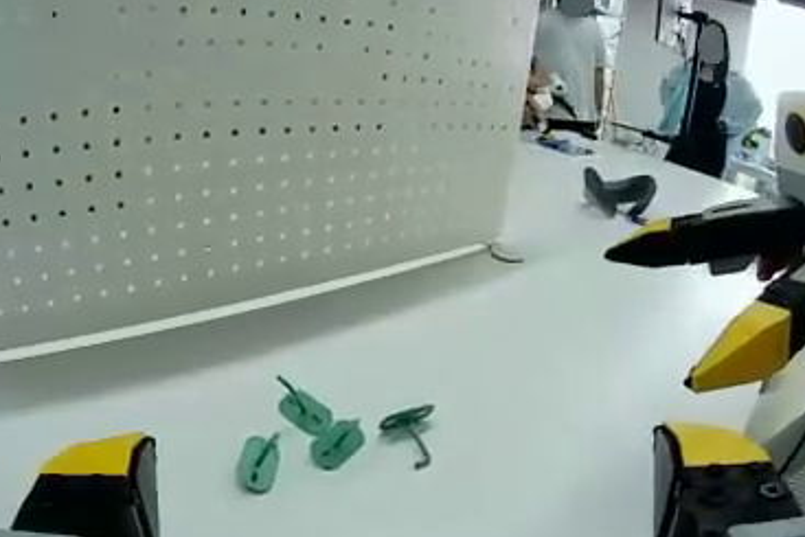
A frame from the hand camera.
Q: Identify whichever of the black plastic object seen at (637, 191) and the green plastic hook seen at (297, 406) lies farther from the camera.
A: black plastic object
